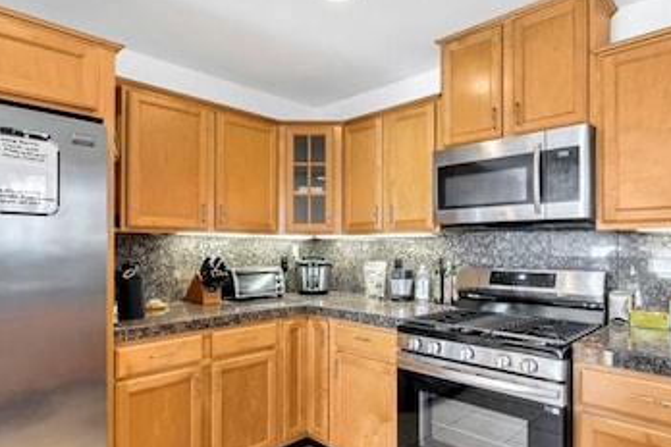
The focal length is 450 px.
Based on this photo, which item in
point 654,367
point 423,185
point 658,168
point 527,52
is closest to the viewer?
point 654,367

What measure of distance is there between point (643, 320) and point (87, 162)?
2507mm

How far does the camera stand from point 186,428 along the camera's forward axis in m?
2.27

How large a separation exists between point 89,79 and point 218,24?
793 millimetres

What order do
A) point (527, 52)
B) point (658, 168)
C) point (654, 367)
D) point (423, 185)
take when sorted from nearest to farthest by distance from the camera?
point (654, 367), point (658, 168), point (527, 52), point (423, 185)

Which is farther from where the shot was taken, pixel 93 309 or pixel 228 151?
pixel 228 151

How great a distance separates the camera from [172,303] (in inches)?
111

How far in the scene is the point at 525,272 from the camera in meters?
2.43

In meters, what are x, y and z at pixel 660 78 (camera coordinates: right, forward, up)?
(1.39, 1.87, 0.61)

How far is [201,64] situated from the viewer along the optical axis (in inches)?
119

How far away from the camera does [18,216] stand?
5.61 ft

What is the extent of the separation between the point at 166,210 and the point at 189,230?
18cm

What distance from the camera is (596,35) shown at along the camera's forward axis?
80.9 inches

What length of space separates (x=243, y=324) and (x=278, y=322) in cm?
24

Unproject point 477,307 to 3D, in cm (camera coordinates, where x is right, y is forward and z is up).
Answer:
(84, 257, -51)

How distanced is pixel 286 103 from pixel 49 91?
6.67 ft

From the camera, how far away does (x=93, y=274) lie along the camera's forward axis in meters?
1.88

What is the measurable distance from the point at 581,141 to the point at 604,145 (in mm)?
112

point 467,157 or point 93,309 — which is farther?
point 467,157

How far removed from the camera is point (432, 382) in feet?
6.76

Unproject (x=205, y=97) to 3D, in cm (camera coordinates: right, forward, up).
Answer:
(-89, 319, 86)

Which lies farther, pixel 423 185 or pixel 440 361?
pixel 423 185

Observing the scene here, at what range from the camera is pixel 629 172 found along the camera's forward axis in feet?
6.31
